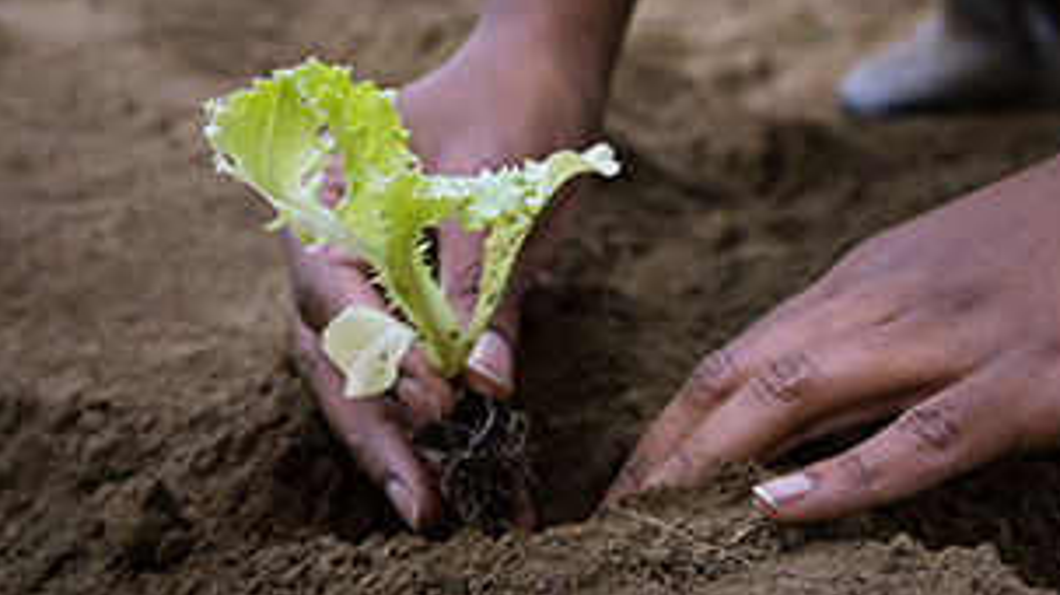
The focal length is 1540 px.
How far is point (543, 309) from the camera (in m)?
0.561
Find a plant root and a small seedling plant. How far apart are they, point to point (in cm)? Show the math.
Plant root: at (481, 463), depth ≈ 44.7 cm
Small seedling plant: at (397, 250), depth ≈ 41.8 cm
Offset in the image plane ≈ 6.6 cm
Depth offset = 44.7 - 41.8 = 2.9 cm
Straight-line distance = sqrt(offset in the image plane^2 + depth offset^2) = sqrt(6.6^2 + 2.9^2) = 7.2 cm
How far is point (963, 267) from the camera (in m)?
0.446
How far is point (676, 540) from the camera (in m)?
0.420
